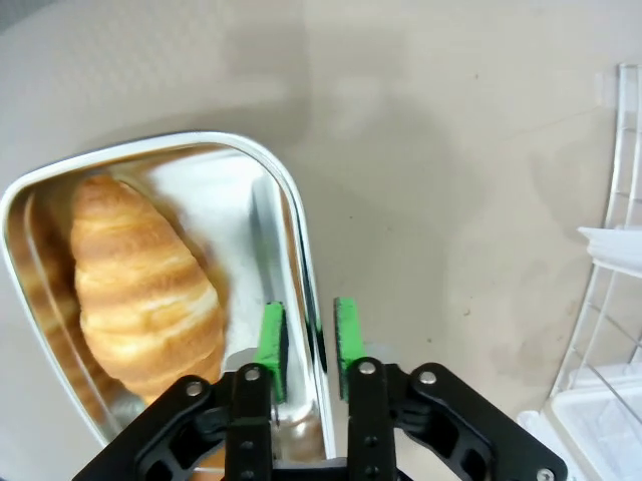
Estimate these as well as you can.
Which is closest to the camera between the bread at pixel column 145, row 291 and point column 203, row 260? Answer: The bread at pixel column 145, row 291
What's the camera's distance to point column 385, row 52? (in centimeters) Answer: Approx. 13.7 cm
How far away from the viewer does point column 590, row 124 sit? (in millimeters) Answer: Approx. 149 mm
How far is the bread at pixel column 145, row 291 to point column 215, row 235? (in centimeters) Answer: Approx. 4.1 cm
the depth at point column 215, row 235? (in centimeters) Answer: Approx. 16.2 cm
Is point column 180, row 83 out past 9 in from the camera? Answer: No
